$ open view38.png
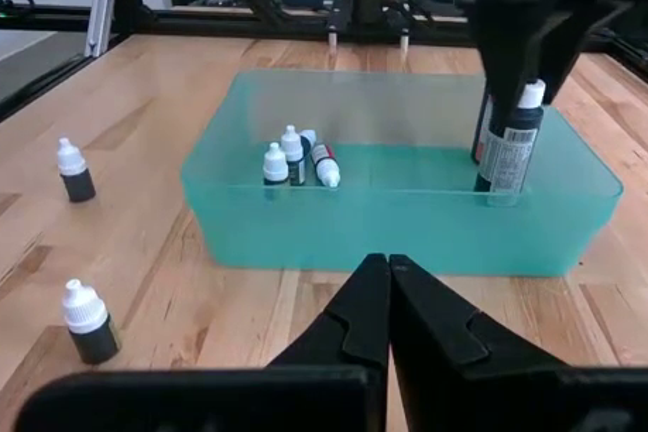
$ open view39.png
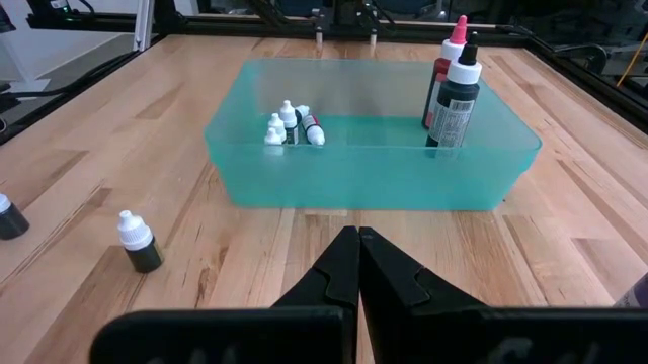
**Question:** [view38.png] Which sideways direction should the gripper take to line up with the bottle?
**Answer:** left

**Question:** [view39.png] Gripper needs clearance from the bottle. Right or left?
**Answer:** left

